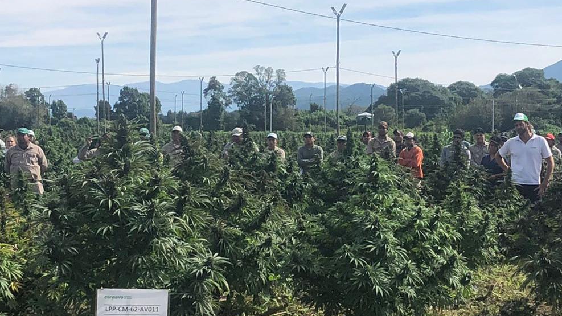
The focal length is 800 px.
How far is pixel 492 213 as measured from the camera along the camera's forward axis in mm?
9038

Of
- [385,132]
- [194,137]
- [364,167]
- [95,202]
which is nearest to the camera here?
[95,202]

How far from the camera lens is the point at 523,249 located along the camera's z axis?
7.10 meters

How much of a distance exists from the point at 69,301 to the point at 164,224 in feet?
2.70

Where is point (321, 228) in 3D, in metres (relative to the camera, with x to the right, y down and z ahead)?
(0.30, 0.52, 5.88)

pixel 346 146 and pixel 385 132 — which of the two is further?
pixel 385 132

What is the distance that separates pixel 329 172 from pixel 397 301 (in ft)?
4.65

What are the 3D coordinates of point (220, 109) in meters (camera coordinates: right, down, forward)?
(-4.62, -3.66, 61.07)

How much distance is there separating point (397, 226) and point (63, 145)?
27.1 metres

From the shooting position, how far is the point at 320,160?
28.4ft

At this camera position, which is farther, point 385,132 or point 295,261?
point 385,132

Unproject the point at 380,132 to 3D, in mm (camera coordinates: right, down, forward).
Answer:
(1597, -409, 12937)

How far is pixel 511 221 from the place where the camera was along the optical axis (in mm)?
7587

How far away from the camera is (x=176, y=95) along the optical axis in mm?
59914

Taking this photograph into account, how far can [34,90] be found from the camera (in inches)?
2977

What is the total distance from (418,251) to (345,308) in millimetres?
689

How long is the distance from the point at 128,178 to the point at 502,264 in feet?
13.9

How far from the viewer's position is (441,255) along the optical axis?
5.87 m

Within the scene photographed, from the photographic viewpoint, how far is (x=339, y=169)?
6.44 m

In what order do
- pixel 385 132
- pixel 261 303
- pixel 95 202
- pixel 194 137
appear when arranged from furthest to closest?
pixel 385 132, pixel 194 137, pixel 261 303, pixel 95 202

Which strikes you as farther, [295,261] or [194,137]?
[194,137]

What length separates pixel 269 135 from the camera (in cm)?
1314

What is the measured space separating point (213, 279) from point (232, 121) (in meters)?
53.9
